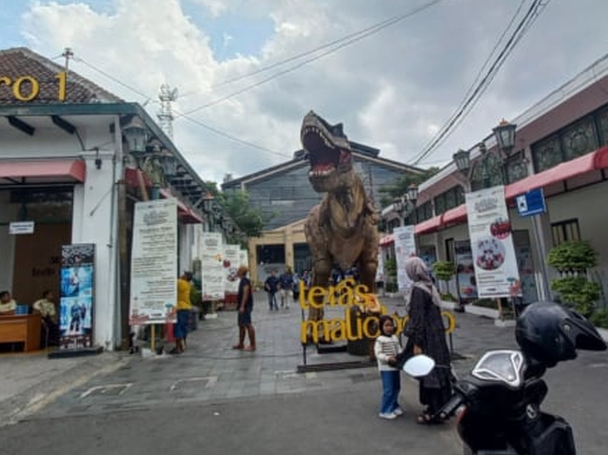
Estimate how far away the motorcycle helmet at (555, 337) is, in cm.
167.0
